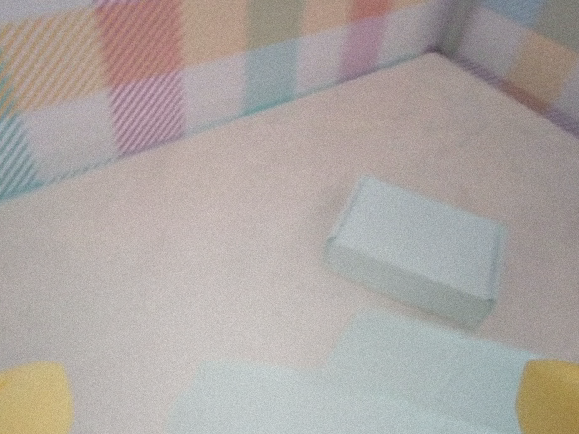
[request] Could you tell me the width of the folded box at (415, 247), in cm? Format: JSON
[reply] {"estimate_cm": 15.3}
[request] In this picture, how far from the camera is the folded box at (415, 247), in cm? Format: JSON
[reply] {"estimate_cm": 45.7}
